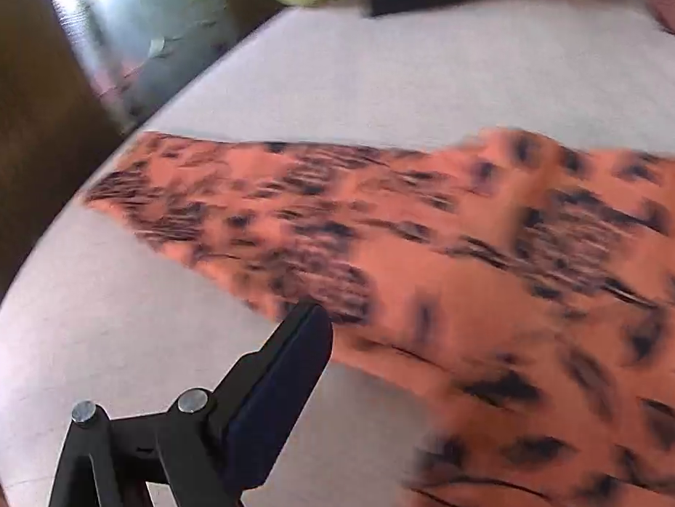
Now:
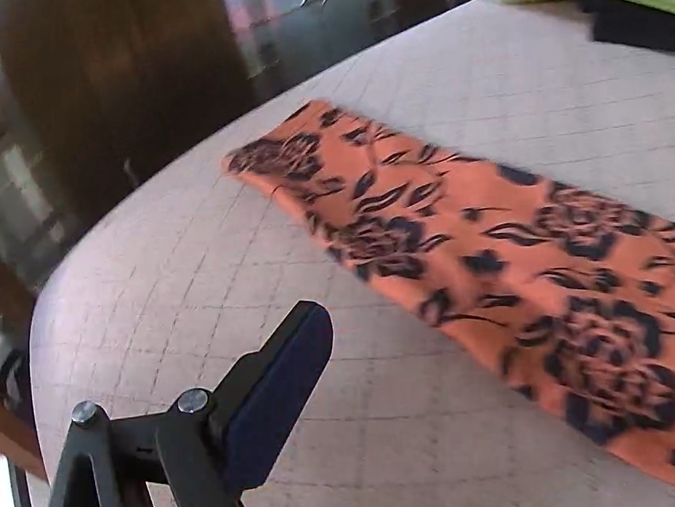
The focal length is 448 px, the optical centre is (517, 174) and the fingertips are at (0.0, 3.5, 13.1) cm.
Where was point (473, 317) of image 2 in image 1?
[221, 258]
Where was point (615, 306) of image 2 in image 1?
[325, 226]
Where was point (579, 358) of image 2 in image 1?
[297, 274]
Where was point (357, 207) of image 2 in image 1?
[168, 204]
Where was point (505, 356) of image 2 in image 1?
[241, 282]
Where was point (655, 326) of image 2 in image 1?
[348, 234]
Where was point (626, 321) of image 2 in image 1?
[328, 235]
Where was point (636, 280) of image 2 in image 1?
[347, 202]
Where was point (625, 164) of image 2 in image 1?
[371, 113]
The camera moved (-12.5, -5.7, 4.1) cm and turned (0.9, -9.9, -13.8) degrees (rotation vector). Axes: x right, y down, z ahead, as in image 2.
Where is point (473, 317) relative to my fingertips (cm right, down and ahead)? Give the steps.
In image 1: (221, 258)
Lens distortion: too large to triangulate
Depth ~ 21.7 cm
Right of the camera ~ -2.2 cm
Down from the camera ~ 7.2 cm
Offset = (right, down, depth) - fingertips = (-2.2, 7.2, 21.7) - (0.0, 3.5, 13.1) = (-2.2, 3.7, 8.6) cm
Would the fingertips close on that exact spot? no
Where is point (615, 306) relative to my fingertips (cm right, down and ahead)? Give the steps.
In image 1: (325, 226)
Lens distortion: too large to triangulate
Depth ~ 22.2 cm
Right of the camera ~ 5.1 cm
Down from the camera ~ 6.8 cm
Offset = (right, down, depth) - fingertips = (5.1, 6.8, 22.2) - (0.0, 3.5, 13.1) = (5.1, 3.3, 9.1) cm
Would the fingertips close on that exact spot? no
